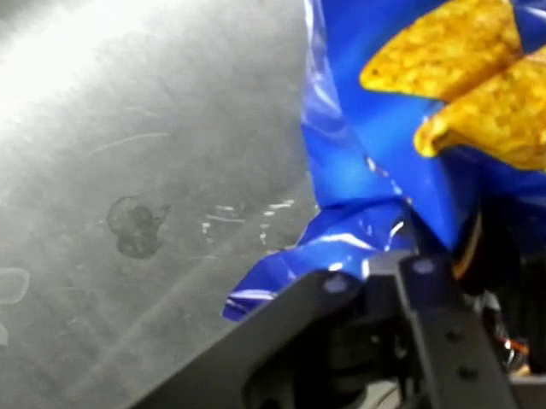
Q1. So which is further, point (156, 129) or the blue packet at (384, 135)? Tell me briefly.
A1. Farther: point (156, 129)

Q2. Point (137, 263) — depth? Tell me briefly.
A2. Roughly 9.3 inches.

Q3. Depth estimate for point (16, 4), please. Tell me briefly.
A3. About 8.0 inches.

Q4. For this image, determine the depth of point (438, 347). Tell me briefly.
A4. Somewhere near 3.6 inches.

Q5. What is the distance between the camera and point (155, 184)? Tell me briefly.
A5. I'd estimate 8.8 inches.

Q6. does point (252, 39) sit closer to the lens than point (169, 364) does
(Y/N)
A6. Y

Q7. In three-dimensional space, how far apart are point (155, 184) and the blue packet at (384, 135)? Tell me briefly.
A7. 4.5 inches or so.

